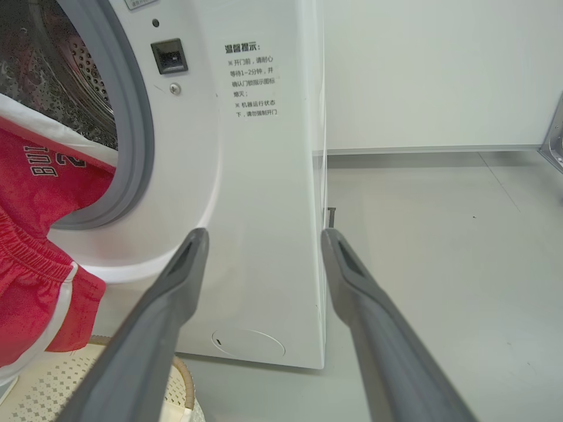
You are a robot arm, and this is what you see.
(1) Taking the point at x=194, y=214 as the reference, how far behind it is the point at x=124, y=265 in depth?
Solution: Around 2.4 inches, I think.
